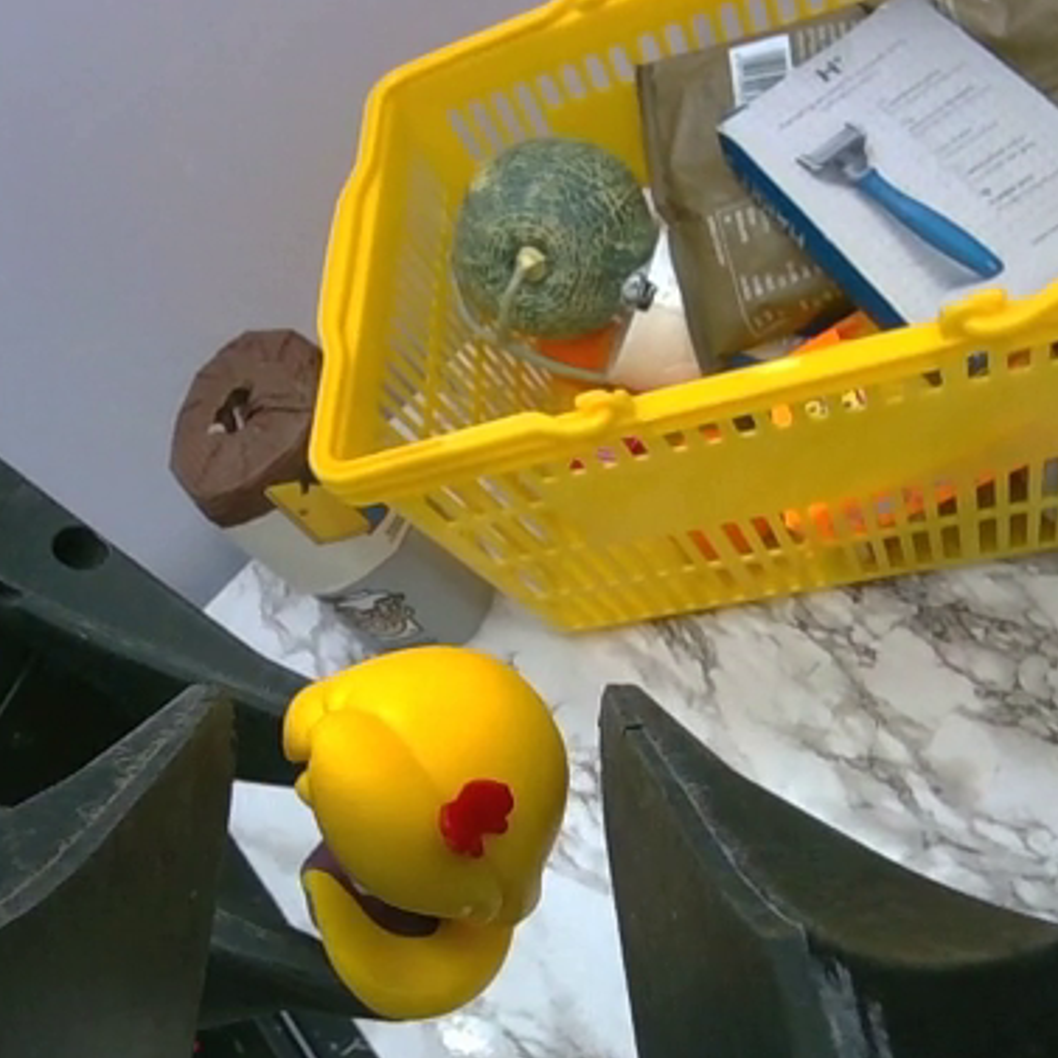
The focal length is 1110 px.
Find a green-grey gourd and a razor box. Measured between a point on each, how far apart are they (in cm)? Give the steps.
Green-grey gourd: at (554, 237), depth ≈ 63.1 cm
Razor box: at (944, 152), depth ≈ 50.9 cm
Gap across the image ≈ 17.2 cm
Depth gap = 63.1 - 50.9 = 12.2 cm
Distance = √(gap across the image² + depth gap²) = √(17.2² + 12.2²) = 21.1 cm
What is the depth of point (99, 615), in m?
0.187
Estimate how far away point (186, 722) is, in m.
0.127
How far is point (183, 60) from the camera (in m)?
0.690
